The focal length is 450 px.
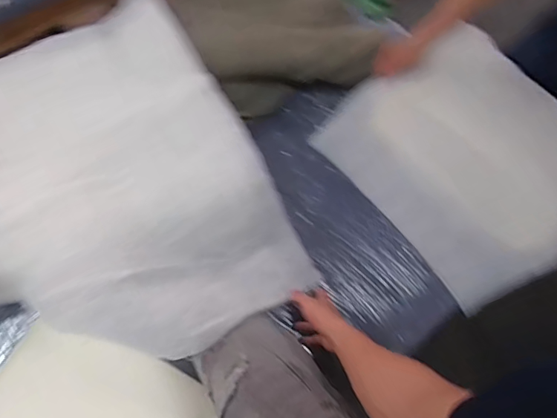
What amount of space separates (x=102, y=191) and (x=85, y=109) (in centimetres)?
19.1

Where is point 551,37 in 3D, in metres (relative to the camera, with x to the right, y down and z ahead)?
(0.619, -0.391, 1.143)

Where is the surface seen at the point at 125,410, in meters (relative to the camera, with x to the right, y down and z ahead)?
(-0.252, 0.331, 0.704)

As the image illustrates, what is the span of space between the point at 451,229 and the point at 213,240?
1.598ft

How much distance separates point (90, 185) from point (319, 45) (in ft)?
1.865

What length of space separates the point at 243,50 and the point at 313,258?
0.525m

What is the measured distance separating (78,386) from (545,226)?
0.910 metres

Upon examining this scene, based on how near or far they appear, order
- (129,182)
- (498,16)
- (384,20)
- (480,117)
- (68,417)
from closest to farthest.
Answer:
(68,417) < (129,182) < (480,117) < (384,20) < (498,16)

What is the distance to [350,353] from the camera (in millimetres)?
617

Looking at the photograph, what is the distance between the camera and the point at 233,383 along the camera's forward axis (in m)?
0.624

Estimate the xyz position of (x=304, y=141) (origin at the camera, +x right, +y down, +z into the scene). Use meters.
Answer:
(0.055, -0.148, 1.026)

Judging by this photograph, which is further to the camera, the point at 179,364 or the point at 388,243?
the point at 388,243

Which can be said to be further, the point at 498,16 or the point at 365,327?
the point at 498,16

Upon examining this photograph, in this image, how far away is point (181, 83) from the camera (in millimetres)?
872

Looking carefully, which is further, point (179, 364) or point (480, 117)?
point (480, 117)

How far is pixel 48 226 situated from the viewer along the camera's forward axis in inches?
28.22

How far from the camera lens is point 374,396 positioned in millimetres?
510

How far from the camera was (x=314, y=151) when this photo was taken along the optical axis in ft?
3.358

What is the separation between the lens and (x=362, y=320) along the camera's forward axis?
90.2 centimetres

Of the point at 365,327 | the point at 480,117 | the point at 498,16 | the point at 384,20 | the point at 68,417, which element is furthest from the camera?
the point at 498,16

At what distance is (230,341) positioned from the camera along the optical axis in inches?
27.05

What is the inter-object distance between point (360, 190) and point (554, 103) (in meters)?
0.509

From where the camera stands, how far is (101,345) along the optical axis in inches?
28.18
